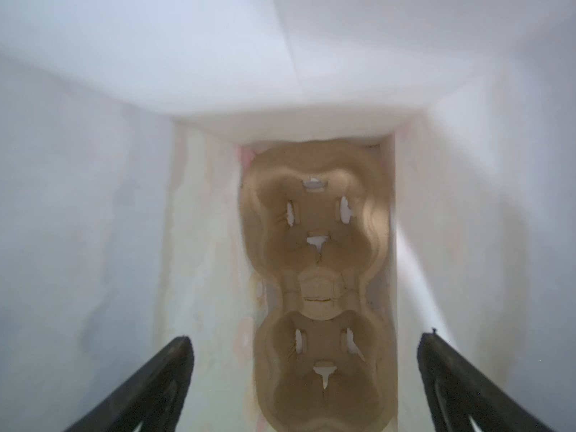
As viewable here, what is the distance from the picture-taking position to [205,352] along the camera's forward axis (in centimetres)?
14.5

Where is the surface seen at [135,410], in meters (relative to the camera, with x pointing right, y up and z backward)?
(-0.041, -0.049, -0.069)

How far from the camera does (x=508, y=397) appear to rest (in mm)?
60

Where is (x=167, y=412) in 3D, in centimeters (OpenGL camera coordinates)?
(-4.0, -6.1, -8.5)

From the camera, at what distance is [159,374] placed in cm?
7.9

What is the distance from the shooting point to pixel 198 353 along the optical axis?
14.0 centimetres

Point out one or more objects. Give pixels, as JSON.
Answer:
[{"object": "carrier", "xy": [316, 262]}]

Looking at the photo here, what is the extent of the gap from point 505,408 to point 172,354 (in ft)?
0.318

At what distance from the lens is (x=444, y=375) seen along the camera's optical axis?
77 millimetres

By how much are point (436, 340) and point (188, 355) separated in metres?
0.092

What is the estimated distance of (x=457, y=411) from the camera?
74 millimetres

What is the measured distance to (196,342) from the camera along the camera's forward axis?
0.140 metres

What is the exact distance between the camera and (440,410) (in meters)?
0.080
